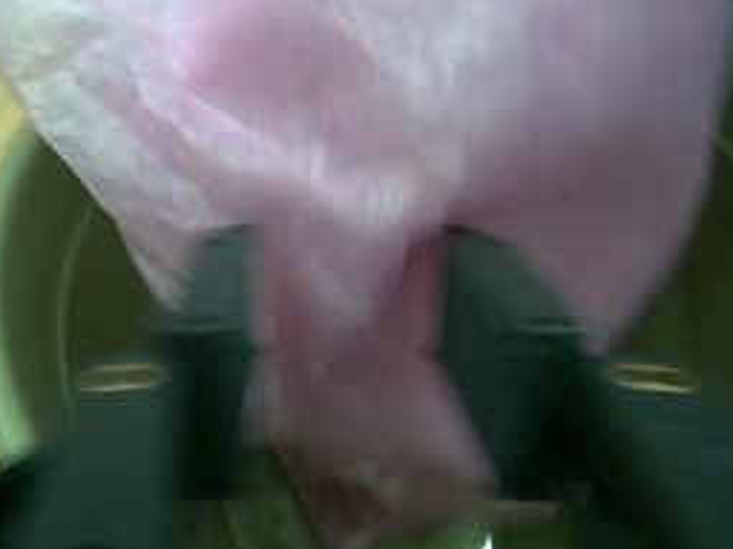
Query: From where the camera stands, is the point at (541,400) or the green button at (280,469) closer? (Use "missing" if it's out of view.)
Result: missing
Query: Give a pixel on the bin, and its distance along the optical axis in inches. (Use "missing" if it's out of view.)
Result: (18,303), 5 inches
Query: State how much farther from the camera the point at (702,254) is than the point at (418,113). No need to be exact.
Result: 4 inches
